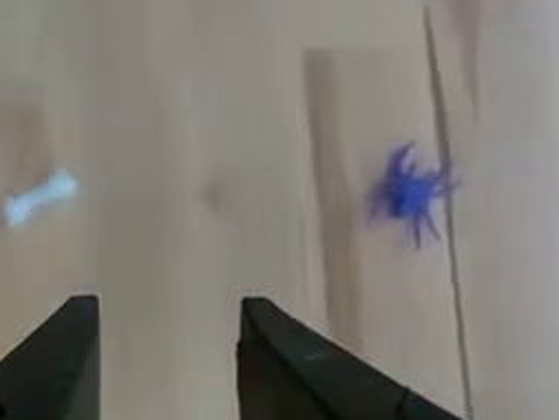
How far is the spot at pixel (127, 303) located from the spot at pixel (504, 162), in centimeters? A rough figure will do. Don't use digits.
fourteen centimetres
As seen in the photo, which lies farther from the camera: the spot at pixel (14, 365) or the spot at pixel (127, 303)?
the spot at pixel (127, 303)
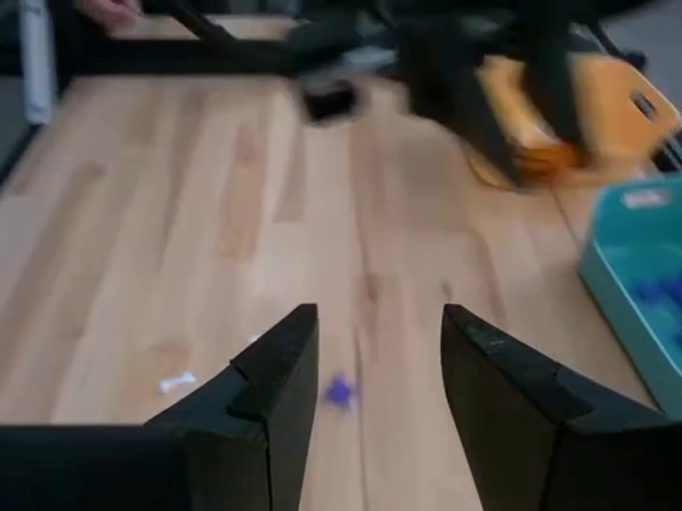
How far is the spot at pixel (83, 40) located from the spot at pixel (118, 361), in centimeters? A rough figure will do. Don't use digits.
forty-eight centimetres
As seen in the photo, which lies farther from the camera: the spot at pixel (118, 361) or the spot at pixel (236, 260)?
the spot at pixel (236, 260)
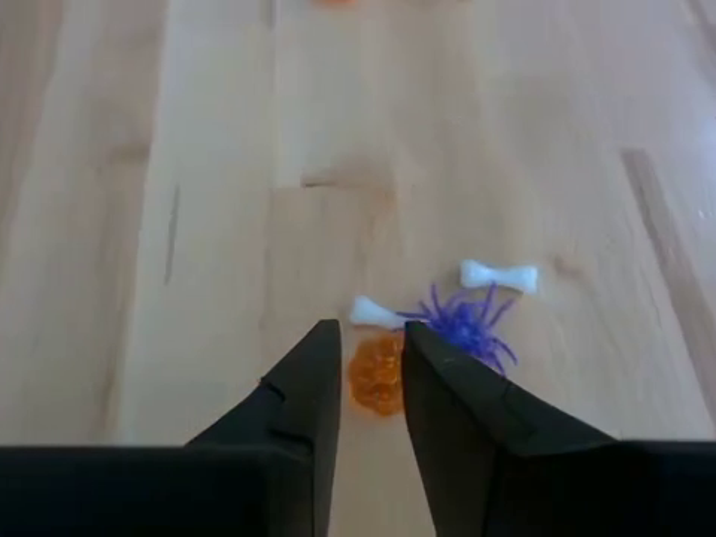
How far is the spot at pixel (38, 282) located from the spot at pixel (85, 422), in centimeters? A rough figure will do. Don't use digits.
five centimetres
As seen in the photo, which lies farther from the camera: the spot at pixel (458, 352) or the spot at pixel (294, 293)?
the spot at pixel (294, 293)
